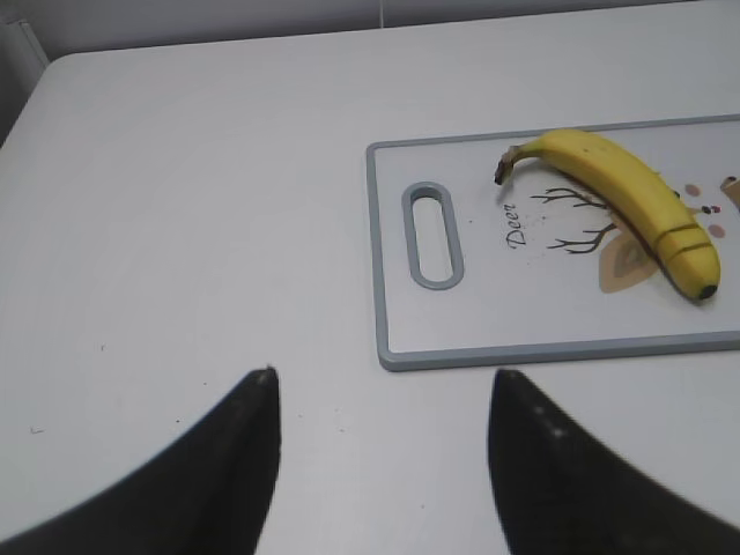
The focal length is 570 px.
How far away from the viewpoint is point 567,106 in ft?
1.763

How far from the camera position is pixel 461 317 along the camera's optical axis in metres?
0.389

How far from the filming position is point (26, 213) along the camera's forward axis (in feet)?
1.623

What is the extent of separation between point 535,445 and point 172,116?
0.560 m

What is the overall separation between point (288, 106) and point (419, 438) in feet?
1.189

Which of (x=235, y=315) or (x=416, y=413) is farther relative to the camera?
(x=235, y=315)

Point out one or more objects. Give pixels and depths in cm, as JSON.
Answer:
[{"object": "banana", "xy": [631, 199], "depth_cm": 41.5}]

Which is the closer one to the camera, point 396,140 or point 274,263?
point 274,263

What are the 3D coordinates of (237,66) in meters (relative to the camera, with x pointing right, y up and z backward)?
(-0.147, 0.211, -0.622)

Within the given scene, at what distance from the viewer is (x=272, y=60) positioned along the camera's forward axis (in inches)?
24.64

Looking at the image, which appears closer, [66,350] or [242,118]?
[66,350]

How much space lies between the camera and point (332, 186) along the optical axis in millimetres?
490

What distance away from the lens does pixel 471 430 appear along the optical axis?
1.131 ft

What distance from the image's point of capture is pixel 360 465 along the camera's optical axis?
33.6 centimetres

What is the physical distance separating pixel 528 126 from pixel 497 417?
45.5cm

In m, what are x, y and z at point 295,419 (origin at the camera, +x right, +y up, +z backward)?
(-0.049, -0.100, -0.357)

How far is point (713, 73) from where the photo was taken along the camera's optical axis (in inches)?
21.78

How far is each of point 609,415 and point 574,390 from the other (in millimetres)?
24
